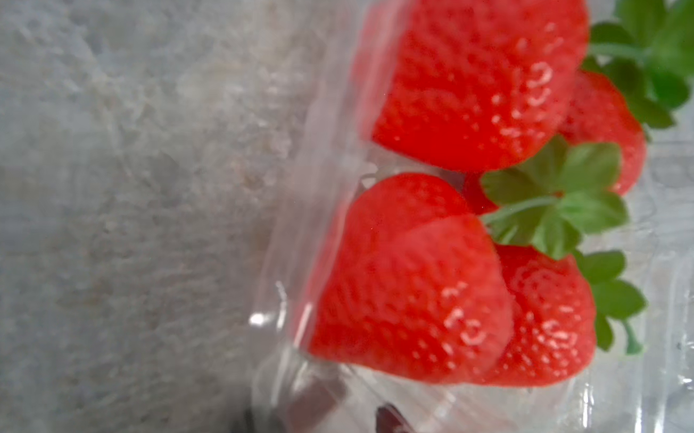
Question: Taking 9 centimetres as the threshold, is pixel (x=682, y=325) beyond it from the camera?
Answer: Yes

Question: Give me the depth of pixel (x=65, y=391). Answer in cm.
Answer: Pixel (x=65, y=391) sits about 7.6 centimetres away.

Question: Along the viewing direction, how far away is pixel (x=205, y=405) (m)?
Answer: Maybe 0.090 metres.

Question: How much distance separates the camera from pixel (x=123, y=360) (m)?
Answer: 0.081 metres from the camera.

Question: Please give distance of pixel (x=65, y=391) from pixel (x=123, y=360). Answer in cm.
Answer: I get 1.3 centimetres.

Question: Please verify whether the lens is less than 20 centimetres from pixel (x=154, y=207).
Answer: Yes

